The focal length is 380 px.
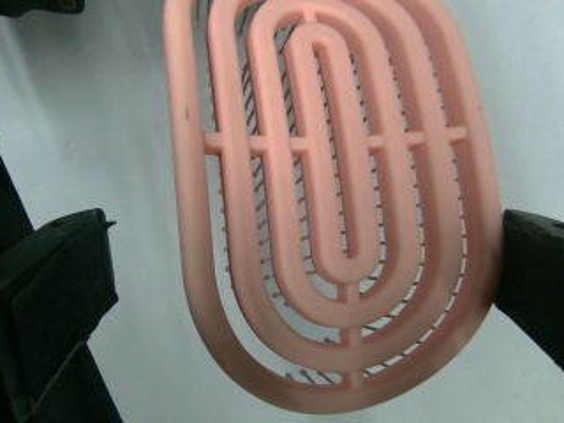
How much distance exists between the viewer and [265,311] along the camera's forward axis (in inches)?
3.05

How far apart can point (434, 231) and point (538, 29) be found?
0.401 ft

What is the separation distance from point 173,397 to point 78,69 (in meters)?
0.152

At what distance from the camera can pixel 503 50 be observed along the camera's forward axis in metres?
0.157

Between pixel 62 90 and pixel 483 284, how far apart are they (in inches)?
6.65

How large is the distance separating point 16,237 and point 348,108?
225mm

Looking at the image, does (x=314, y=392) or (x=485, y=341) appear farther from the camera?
(x=485, y=341)

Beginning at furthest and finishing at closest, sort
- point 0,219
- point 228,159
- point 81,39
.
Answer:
1. point 0,219
2. point 81,39
3. point 228,159

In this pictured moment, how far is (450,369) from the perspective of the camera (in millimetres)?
176

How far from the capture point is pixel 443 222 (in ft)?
0.294

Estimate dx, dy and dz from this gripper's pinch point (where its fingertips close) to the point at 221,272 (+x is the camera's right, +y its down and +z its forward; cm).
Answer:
(-3.2, 2.1, 5.8)

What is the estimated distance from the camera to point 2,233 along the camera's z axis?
0.724 feet

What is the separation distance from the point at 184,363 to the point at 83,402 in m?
0.060

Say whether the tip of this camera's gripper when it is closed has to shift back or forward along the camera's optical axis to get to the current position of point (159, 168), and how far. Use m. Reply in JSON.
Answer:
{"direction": "forward", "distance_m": 0.050}

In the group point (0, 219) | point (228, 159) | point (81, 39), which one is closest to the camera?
point (228, 159)

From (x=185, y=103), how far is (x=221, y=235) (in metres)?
0.092

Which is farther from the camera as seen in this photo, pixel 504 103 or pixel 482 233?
pixel 504 103

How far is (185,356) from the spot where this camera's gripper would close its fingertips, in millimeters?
100

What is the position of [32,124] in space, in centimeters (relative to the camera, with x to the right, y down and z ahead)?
(-10.7, -3.7, 15.9)

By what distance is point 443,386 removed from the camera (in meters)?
0.177

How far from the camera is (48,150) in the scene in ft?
0.528

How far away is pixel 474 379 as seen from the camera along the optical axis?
17.6 centimetres

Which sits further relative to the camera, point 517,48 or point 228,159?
point 517,48

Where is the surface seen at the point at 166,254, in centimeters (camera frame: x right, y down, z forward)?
(-5.1, 1.9, 16.8)

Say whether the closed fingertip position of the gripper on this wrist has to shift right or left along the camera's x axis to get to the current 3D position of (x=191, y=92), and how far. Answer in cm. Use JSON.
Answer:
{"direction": "left", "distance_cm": 2.4}

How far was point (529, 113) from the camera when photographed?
0.161 m

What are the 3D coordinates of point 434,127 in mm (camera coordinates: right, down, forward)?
(35, -20, 90)
